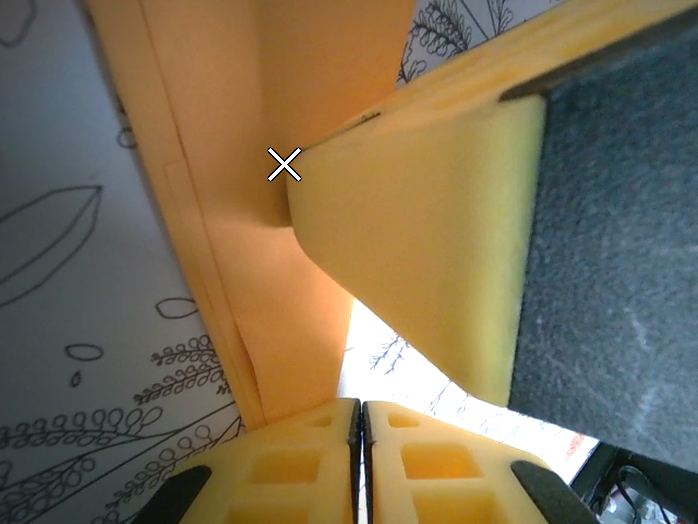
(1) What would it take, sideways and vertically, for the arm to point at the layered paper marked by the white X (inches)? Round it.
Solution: left: 0, up: 2
